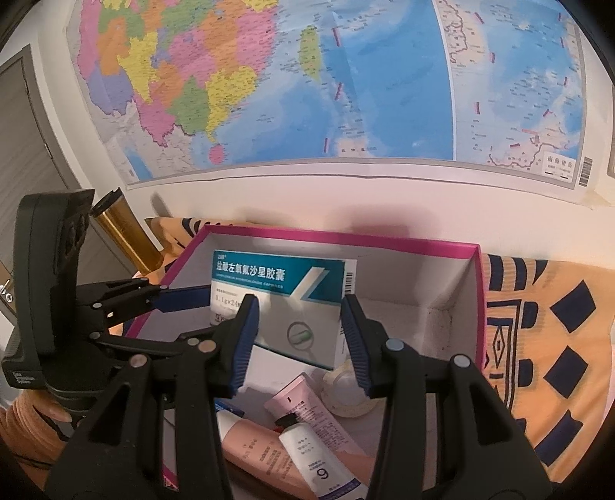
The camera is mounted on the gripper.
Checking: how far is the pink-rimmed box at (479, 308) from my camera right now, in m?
The pink-rimmed box at (479, 308) sits about 0.115 m away.

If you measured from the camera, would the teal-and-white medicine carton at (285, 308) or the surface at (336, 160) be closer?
the teal-and-white medicine carton at (285, 308)

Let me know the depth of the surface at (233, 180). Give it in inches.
Approximately 12.2 in.

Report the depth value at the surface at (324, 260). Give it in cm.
It's about 13.4 cm away.

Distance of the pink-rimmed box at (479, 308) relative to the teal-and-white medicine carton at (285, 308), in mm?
Roughly 127 mm.

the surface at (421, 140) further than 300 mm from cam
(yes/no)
No

